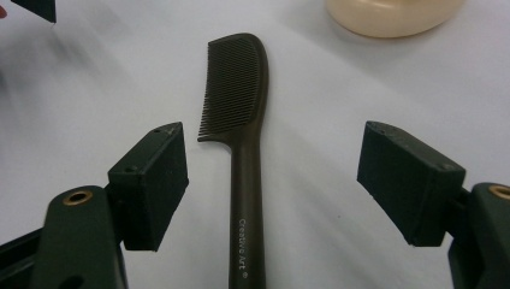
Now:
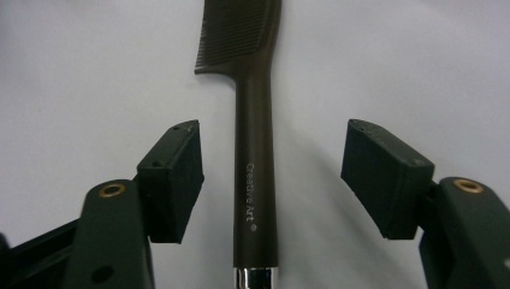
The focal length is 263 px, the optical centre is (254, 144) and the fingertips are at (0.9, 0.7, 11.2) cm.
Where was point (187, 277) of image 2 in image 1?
out of view
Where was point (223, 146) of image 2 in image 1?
[220, 202]
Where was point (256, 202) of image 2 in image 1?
[247, 252]
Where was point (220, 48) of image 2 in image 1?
[219, 120]
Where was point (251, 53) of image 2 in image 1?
[244, 124]
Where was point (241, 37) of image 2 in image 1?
[236, 111]
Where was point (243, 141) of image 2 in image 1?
[237, 199]
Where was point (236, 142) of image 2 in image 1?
[231, 200]
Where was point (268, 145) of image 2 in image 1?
[258, 202]
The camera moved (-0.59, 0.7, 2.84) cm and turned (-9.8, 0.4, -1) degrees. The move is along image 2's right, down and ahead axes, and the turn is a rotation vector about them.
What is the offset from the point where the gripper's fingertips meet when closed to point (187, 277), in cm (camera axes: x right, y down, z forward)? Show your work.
In image 1: out of view, so can't triangulate
Depth by eye ≈ 12.4 cm
Right of the camera = (x - centre x) × depth / focal length = (187 - 254) × 12.4 / 263 = -3.2 cm
Down from the camera = (y - centre y) × depth / focal length = (277 - 144) × 12.4 / 263 = 6.3 cm
From the fingertips = (right, down, depth) - fingertips = (-3.2, 6.3, 12.4) - (0.9, 0.7, 11.2) = (-4.1, 5.6, 1.2) cm
Would the fingertips close on that exact spot? no
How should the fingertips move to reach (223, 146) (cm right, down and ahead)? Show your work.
In image 1: (220, 202)
Lens distortion: small
Corrected for the turn = (220, 202) rotated by (9.8, -0.4, 1) degrees = (218, 156)
Parallax in y = 156 - 146 = 10 px
Pixels from centre = 156 - 144 = 12 px
Depth = (focal length × move down - pixels from centre × move ahead) / parallax = (263 × 0.7 - 12 × 2.84) / 10 = (184.1 - 34.08) / 10 = 150.02 / 10 = 15.0 cm
Right of the camera = (x - centre x) × depth / focal length = (223 - 254) × 15.0 / 263 = -1.8 cm
Down from the camera = (y - centre y) × depth / focal length = (146 - 144) × 15.0 / 263 = 0.1 cm
From the fingertips = (right, down, depth) - fingertips = (-1.8, 0.1, 15.0) - (0.9, 0.7, 11.2) = (-2.7, -0.6, 3.8) cm
Would the fingertips close on that exact spot? no
